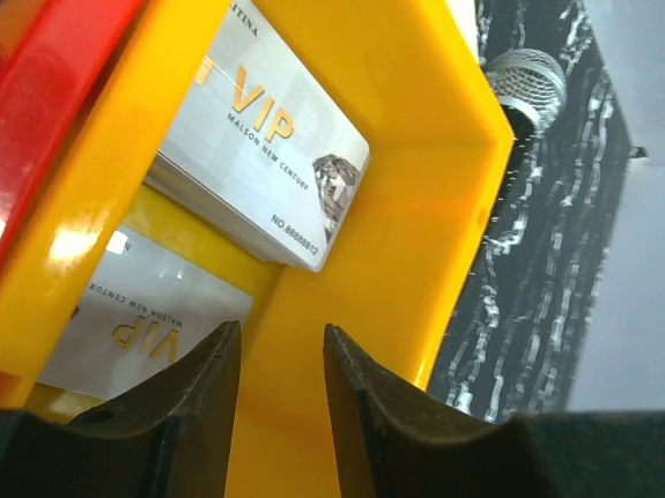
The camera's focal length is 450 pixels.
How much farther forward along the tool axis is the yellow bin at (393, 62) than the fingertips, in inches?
I'd say 2.4 in.
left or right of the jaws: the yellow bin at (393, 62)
I'd say right.
